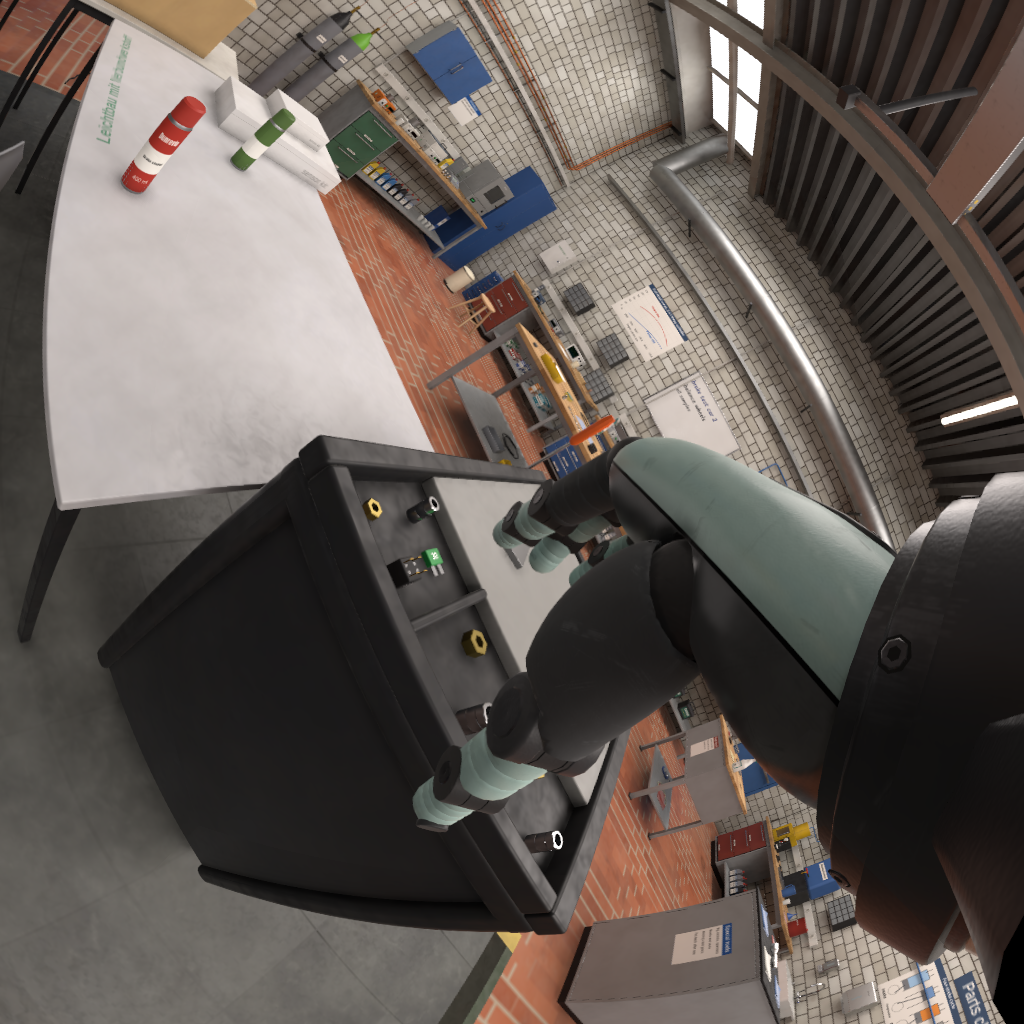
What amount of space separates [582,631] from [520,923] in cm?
53.2

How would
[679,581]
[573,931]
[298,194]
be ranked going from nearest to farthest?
1. [679,581]
2. [298,194]
3. [573,931]

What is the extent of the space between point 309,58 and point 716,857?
10485 mm

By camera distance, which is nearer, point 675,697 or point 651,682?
point 651,682

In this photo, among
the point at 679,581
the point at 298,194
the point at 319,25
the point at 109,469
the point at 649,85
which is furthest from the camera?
the point at 649,85

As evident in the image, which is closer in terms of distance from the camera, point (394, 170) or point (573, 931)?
point (573, 931)

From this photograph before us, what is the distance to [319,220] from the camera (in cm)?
125.7

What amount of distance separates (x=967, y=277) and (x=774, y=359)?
10.822 ft

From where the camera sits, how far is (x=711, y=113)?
5015 mm

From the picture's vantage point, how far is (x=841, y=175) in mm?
3249

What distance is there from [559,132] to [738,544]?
23.722 ft

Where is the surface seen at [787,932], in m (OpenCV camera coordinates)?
(2.975, 4.541, 2.875)

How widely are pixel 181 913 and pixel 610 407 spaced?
644.4 centimetres

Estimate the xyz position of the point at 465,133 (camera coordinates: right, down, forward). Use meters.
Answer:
(-0.596, -4.848, 4.538)

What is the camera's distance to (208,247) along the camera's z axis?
28.22 inches

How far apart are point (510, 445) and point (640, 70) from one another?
568.2cm

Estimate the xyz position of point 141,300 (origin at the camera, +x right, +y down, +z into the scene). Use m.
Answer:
(-0.601, -0.343, 0.528)

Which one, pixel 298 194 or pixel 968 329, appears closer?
pixel 298 194

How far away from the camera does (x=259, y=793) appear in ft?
1.77

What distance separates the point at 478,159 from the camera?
5080 mm

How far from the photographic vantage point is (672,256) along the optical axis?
5615mm

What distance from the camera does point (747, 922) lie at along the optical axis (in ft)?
4.58

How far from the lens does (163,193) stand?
617 millimetres
